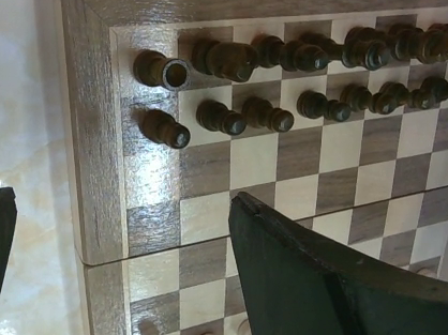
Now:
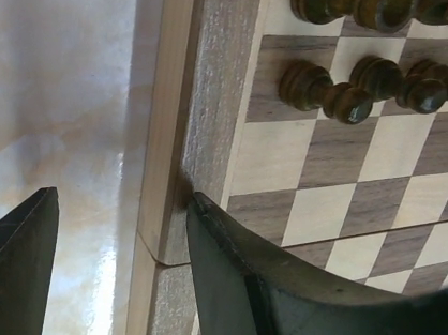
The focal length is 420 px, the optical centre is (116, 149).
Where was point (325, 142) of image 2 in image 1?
[191, 163]
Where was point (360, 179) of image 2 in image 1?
[231, 187]
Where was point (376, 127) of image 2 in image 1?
[231, 148]
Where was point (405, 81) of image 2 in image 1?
[224, 115]
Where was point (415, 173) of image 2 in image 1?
[278, 179]
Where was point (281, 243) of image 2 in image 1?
[181, 242]
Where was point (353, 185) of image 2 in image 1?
[227, 193]
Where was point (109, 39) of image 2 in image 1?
[27, 112]
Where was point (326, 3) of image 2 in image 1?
[149, 75]
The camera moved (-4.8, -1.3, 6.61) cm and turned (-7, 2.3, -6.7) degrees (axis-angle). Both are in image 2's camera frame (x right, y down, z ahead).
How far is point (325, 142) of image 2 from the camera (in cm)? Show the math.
Match in image 1: (191, 163)
Lens distortion: small
With the camera's turn undone = (191, 163) rotated by (7, -2.3, 6.7) degrees = (175, 119)
Disparity in x = 175 - 325 = -150 px
Pixels from centre = 175 - 116 = 59 px
Depth = (focal length × move right - pixels from centre × move ahead) / disparity = (420 × (-4.8) - 59 × 6.61) / (-150) = (-2016 - 389.99) / (-150) = -2405.99 / (-150) = 16.0 cm
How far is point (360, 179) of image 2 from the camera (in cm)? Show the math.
Match in image 1: (231, 187)
Lens distortion: small
With the camera's turn undone = (231, 187) rotated by (7, -2.3, 6.7) degrees = (210, 148)
Disparity in x = 210 - 360 = -150 px
Pixels from centre = 210 - 116 = 94 px
Depth = (focal length × move right - pixels from centre × move ahead) / disparity = (420 × (-4.8) - 94 × 6.61) / (-150) = (-2016 - 621.34) / (-150) = -2637.34 / (-150) = 17.6 cm
